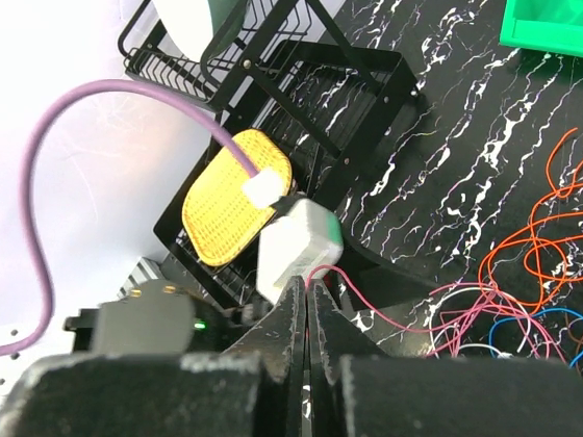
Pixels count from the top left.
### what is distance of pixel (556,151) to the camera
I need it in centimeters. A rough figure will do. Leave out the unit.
43

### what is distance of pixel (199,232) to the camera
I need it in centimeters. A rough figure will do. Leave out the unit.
65

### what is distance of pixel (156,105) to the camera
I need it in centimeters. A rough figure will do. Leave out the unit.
68

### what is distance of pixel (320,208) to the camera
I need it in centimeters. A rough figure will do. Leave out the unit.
24

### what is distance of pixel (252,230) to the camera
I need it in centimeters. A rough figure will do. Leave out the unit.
57

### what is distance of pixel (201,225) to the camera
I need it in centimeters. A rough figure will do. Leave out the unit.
66

